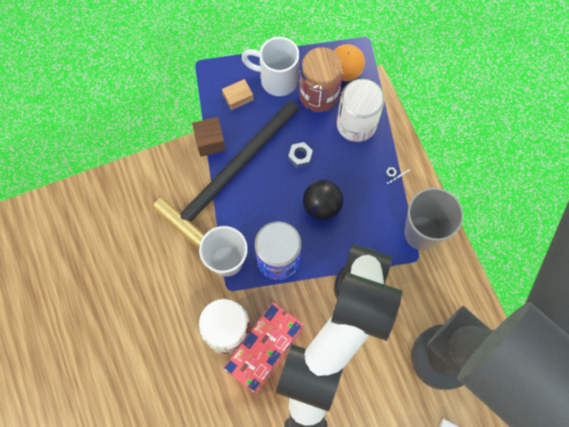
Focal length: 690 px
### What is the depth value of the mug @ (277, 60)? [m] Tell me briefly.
The z-distance from the camera to the mug @ (277, 60) is 1.31 m.

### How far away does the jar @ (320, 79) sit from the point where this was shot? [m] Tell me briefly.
The jar @ (320, 79) appears at a camera distance of 1.19 m.

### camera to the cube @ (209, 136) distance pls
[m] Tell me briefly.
From the lens, the cube @ (209, 136) is about 1.23 m away.

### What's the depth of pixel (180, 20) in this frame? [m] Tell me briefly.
The distance from the camera to pixel (180, 20) is 2.09 m.

